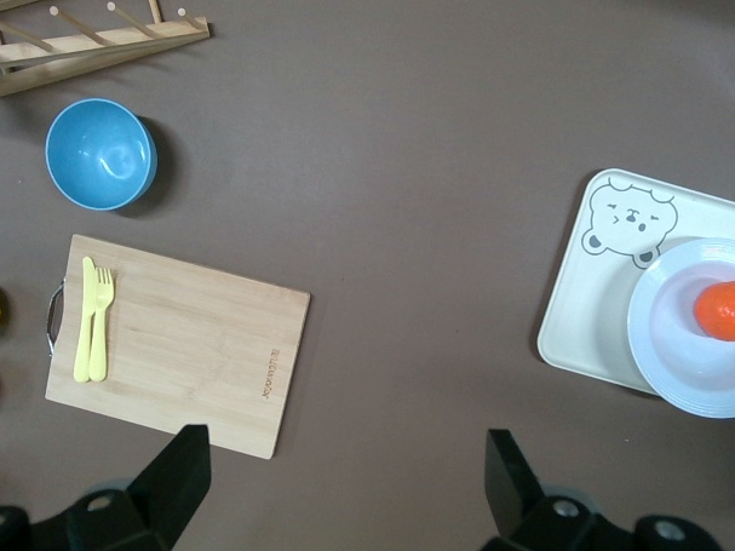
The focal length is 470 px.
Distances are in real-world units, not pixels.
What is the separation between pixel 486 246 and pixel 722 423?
39.7cm

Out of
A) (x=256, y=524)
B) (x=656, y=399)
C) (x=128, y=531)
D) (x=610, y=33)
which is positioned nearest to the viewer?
(x=128, y=531)

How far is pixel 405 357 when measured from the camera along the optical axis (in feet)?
2.08

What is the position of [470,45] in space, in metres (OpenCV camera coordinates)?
(0.130, -0.291, 0.589)

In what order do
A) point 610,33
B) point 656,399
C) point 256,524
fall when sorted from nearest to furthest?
point 610,33 < point 656,399 < point 256,524

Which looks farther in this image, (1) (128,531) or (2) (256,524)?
(2) (256,524)

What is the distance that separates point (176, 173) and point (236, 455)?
0.40 meters

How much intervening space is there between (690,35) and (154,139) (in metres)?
0.70

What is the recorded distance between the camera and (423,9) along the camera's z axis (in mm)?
588

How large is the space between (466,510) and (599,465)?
19.2 centimetres

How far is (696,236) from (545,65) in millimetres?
294

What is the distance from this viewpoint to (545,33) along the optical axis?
0.58 metres

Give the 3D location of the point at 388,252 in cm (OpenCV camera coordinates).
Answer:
(2.8, -3.0, 62.1)

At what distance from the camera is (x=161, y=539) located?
11.9cm

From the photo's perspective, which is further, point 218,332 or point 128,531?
point 218,332

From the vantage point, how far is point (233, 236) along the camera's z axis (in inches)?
24.90

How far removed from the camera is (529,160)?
1.961 feet

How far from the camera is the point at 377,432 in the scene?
25.41 inches

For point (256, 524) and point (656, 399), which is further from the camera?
point (256, 524)

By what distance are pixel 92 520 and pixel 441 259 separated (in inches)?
21.39

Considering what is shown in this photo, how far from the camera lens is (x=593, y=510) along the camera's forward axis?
63.1 centimetres

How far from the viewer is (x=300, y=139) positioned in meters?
0.61

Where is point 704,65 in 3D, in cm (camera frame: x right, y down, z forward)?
(42.0, -26.2, 57.2)
